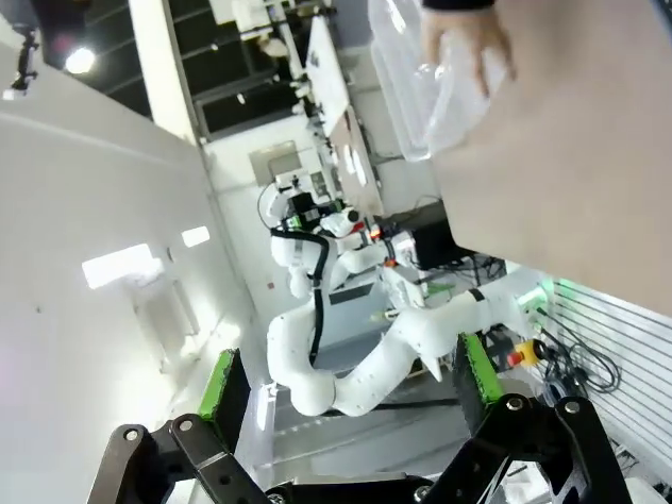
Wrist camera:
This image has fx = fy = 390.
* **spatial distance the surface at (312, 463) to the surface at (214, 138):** 407 cm
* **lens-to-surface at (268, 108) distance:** 430 cm
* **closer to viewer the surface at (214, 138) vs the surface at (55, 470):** the surface at (55, 470)
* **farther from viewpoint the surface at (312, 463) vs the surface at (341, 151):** the surface at (312, 463)
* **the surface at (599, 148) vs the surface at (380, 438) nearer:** the surface at (599, 148)
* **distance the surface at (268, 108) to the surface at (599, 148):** 431 cm
